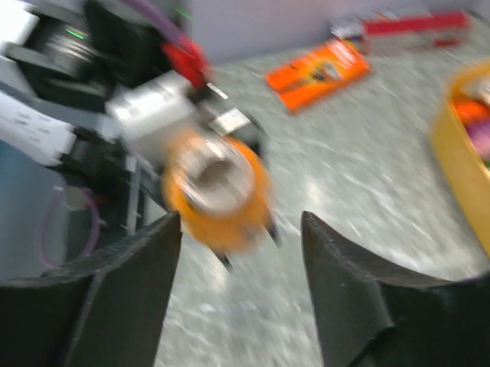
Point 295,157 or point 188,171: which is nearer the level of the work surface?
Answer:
point 295,157
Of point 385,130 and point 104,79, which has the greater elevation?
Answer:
point 104,79
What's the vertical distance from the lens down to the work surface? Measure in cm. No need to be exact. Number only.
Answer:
49
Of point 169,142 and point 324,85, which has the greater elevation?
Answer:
point 169,142
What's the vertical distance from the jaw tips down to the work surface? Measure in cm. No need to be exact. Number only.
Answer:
35
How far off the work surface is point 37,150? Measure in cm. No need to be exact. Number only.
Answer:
17
